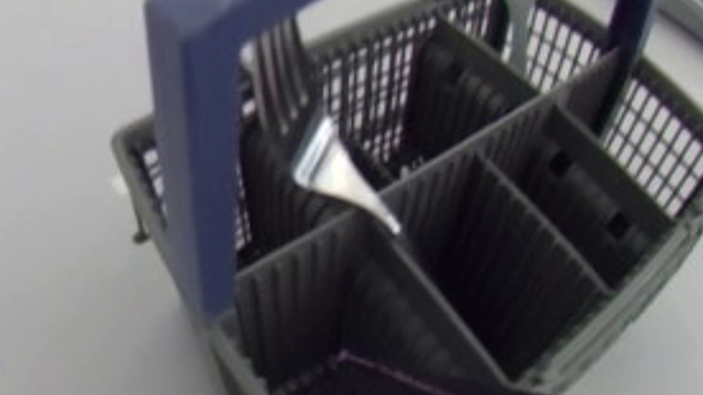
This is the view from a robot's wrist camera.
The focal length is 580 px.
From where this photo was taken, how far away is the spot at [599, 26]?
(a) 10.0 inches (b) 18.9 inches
a
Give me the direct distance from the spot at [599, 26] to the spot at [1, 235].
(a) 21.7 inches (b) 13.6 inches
b
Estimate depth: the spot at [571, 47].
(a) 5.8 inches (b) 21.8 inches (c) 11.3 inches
c
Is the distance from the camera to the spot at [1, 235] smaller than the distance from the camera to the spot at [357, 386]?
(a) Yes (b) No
b
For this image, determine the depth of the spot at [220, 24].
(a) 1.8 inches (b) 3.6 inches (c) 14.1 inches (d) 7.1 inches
b
